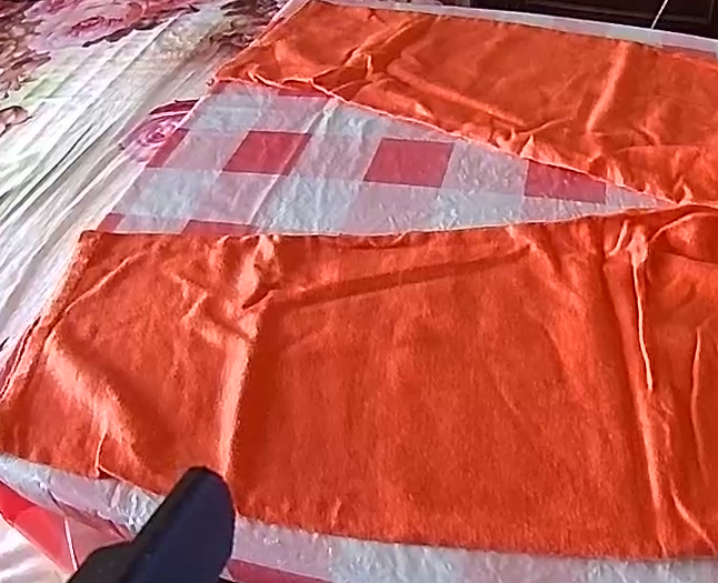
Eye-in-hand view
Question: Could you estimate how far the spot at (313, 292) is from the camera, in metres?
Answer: 0.42 metres

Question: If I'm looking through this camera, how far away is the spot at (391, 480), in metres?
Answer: 0.32 metres

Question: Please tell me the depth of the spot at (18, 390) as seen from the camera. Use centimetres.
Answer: 39 centimetres

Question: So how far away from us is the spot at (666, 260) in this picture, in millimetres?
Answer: 389 millimetres

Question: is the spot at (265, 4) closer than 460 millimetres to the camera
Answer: Nope

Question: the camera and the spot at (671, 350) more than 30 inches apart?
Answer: Nope

